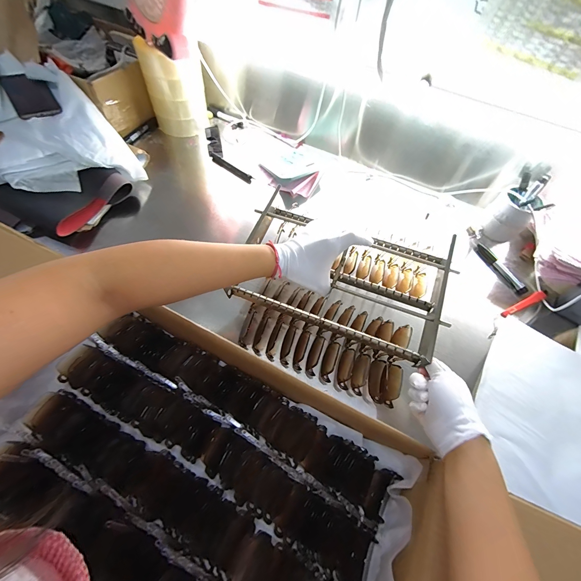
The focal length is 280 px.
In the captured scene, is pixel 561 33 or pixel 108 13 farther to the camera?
pixel 108 13

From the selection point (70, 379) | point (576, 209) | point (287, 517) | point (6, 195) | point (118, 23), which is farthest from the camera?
point (118, 23)

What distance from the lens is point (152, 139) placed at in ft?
2.385

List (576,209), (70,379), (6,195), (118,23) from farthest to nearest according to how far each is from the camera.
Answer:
(118,23) > (576,209) > (6,195) > (70,379)

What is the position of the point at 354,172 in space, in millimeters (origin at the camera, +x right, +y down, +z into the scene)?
(164, -304, 709)

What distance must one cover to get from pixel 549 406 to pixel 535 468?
0.353 feet

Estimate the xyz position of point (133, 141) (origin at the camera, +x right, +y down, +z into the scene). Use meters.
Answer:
(-0.406, -0.385, 0.713)

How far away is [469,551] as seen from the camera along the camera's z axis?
243 millimetres

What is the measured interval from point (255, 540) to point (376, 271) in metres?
0.437

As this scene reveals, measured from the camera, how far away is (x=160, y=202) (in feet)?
2.514

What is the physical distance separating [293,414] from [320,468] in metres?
0.081

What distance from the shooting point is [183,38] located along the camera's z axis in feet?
1.792

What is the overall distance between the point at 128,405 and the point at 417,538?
426 millimetres

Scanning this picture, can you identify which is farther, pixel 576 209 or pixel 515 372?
pixel 576 209

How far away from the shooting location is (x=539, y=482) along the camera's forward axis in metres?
0.395

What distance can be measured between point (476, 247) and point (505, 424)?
0.368m

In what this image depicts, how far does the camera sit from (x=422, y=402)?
1.140 feet

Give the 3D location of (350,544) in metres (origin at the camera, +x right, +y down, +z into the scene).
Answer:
(0.076, 0.324, 0.352)

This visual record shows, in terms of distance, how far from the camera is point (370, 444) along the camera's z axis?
16.44 inches

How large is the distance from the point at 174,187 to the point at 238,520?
0.742m

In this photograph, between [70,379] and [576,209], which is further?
[576,209]

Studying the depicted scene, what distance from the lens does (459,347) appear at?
495 millimetres

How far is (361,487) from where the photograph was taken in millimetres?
388
